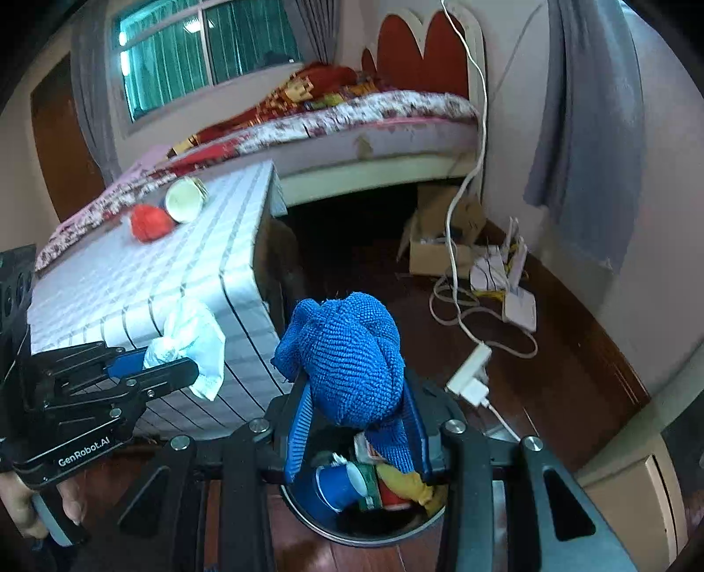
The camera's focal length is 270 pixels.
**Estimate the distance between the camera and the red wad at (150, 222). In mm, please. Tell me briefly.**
330 mm from the camera.

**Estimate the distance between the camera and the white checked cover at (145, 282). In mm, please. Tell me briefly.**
253 mm from the camera.

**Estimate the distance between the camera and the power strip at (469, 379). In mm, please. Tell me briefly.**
520 mm from the camera.

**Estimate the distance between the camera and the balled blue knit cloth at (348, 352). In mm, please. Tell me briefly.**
100 mm from the camera.

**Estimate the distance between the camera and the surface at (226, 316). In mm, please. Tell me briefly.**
244 mm from the camera.

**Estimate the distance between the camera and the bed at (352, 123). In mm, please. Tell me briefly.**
661 mm from the camera.

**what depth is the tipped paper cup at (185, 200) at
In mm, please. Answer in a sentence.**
It's about 369 mm away.

